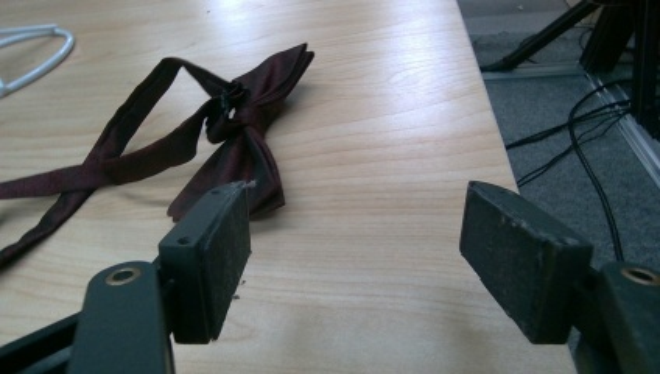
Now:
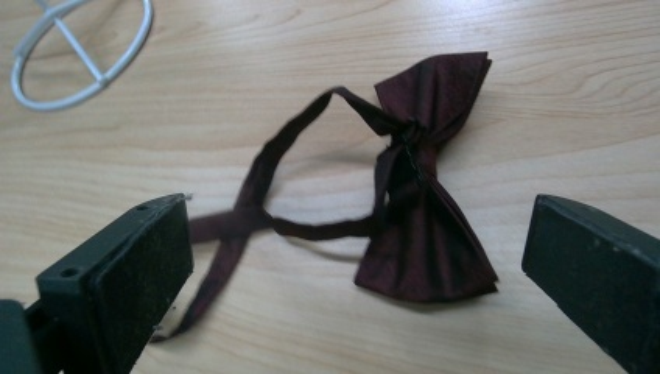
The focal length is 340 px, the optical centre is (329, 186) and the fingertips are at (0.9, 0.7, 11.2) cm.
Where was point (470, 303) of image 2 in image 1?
[270, 227]
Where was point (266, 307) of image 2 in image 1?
[85, 250]
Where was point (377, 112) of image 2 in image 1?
[208, 76]
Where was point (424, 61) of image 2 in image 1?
[267, 58]
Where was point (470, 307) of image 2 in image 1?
[269, 231]
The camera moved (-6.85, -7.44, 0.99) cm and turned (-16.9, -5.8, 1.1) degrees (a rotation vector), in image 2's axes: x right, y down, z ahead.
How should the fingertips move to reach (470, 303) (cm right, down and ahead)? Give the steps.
In image 1: (270, 227)
Lens distortion: small
With the camera's turn undone = (270, 227) rotated by (16.9, 5.8, -1.1) degrees = (305, 127)
Parallax in y = 127 - 303 = -176 px
Pixels from centre = 127 - 186 = -59 px
Depth = (focal length * move down - pixels from centre * move ahead) / parallax = (340 * (-7.44) - (-59) * 0.99) / (-176) = (-2529.6 - (-58.41)) / (-176) = -2471.19 / (-176) = 14.0 cm
Right of the camera = (x - centre x) * depth / focal length = (470 - 329) * 14.0 / 340 = 5.8 cm
Down from the camera = (y - centre y) * depth / focal length = (303 - 186) * 14.0 / 340 = 4.8 cm
Offset = (right, down, depth) - fingertips = (5.8, 4.8, 14.0) - (0.9, 0.7, 11.2) = (4.9, 4.1, 2.8) cm
Between the fingers? no
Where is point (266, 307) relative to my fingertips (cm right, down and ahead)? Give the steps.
In image 1: (85, 250)
Lens distortion: small
With the camera's turn undone = (85, 250) rotated by (16.9, 5.8, -1.1) degrees = (137, 152)
Parallax in y = 152 - 307 = -155 px
Pixels from centre = 152 - 186 = -34 px
Depth = (focal length * move down - pixels from centre * move ahead) / parallax = (340 * (-7.44) - (-34) * 0.99) / (-155) = (-2529.6 - (-33.66)) / (-155) = -2495.94 / (-155) = 16.1 cm
Right of the camera = (x - centre x) * depth / focal length = (266 - 329) * 16.1 / 340 = -3.0 cm
Down from the camera = (y - centre y) * depth / focal length = (307 - 186) * 16.1 / 340 = 5.7 cm
Offset = (right, down, depth) - fingertips = (-3.0, 5.7, 16.1) - (0.9, 0.7, 11.2) = (-3.9, 5.0, 4.9) cm
Between the fingers? no
